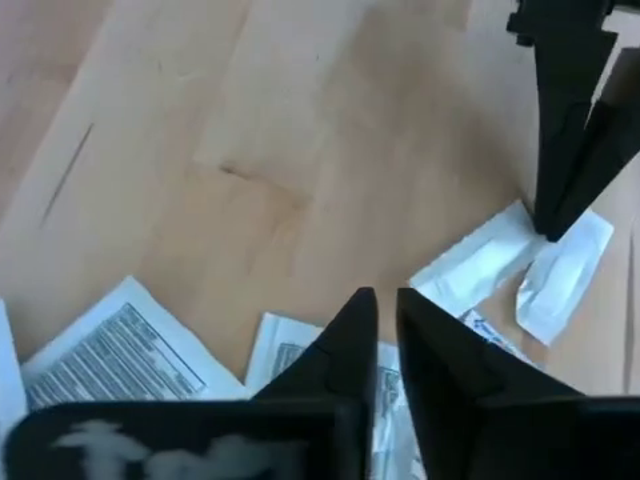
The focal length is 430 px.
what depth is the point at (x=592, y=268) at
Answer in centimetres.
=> 16.3 centimetres
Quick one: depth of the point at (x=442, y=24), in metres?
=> 0.181 metres
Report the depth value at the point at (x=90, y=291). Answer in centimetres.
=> 13.7 centimetres
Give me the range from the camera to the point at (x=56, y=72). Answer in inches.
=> 6.0 inches
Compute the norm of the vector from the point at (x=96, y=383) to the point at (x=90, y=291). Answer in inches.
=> 1.1 inches
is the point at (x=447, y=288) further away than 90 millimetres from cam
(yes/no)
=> yes
